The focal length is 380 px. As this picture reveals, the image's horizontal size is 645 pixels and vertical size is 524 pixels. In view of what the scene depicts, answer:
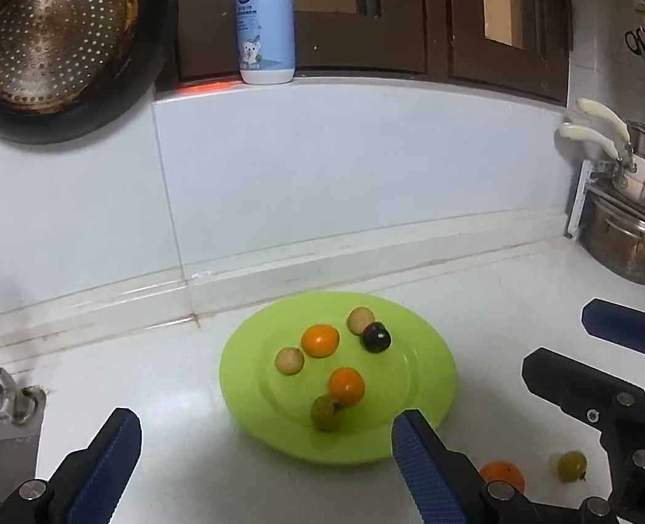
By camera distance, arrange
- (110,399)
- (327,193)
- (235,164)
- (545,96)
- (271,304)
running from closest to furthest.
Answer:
(110,399) → (235,164) → (271,304) → (327,193) → (545,96)

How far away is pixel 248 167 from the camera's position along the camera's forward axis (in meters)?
0.384

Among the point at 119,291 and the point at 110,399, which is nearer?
the point at 110,399

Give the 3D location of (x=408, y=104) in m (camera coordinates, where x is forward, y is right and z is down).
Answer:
(0.424, 0.108, -0.191)

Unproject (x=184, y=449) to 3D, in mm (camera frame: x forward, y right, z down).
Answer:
(264, -110, 151)

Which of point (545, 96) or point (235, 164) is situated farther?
point (545, 96)

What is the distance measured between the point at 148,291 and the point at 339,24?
400mm

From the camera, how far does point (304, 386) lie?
0.327m

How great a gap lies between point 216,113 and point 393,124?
205mm

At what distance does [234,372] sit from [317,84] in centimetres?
30.5

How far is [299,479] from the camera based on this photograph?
24.9cm

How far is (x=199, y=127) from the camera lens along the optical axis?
34.3 centimetres

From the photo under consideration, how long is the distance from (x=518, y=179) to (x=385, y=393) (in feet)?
1.460

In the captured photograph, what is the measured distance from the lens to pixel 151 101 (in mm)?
310

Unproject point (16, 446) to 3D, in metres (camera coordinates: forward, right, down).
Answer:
(0.245, -0.293, 0.172)

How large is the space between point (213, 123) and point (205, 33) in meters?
0.122

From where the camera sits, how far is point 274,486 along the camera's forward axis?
0.793ft

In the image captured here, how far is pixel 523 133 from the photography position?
522 mm

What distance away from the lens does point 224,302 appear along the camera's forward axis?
427 mm

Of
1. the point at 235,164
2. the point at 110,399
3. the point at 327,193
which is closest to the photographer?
the point at 110,399

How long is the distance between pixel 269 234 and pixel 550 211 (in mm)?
551

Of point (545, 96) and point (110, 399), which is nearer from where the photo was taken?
point (110, 399)

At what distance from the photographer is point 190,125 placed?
0.337 metres
